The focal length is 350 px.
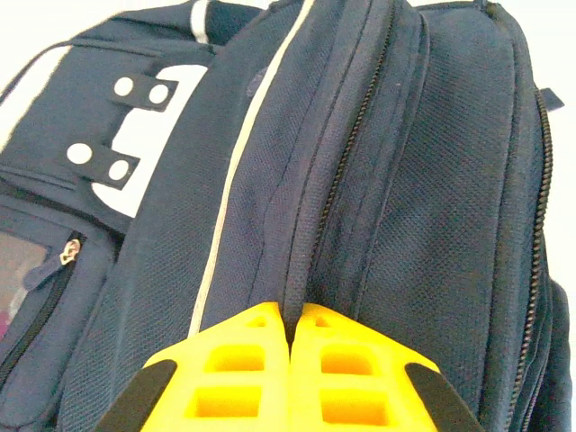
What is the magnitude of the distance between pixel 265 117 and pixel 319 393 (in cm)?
8.6

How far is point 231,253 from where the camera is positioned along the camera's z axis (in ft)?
0.380

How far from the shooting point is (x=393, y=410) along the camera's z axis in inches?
2.16

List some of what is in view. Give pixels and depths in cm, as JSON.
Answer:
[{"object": "zip", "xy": [346, 180], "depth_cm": 9.5}]

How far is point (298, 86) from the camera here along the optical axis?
11.4 cm

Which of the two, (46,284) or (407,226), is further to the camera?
(46,284)

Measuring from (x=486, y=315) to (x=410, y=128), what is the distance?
0.184 feet

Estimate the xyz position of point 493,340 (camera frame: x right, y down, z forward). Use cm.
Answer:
(5.1, 3.1, 8.6)

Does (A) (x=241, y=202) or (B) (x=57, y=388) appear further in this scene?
(B) (x=57, y=388)

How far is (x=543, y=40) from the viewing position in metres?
0.328

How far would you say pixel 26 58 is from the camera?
1.162 feet

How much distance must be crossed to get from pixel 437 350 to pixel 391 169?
0.162ft

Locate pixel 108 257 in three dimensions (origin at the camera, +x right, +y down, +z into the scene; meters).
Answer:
(-0.115, 0.028, 0.227)

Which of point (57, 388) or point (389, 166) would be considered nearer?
point (389, 166)

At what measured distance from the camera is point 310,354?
0.067 m

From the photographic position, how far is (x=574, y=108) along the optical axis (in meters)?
0.307

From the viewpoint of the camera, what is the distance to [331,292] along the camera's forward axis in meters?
0.095

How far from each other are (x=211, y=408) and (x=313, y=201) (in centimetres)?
4.8
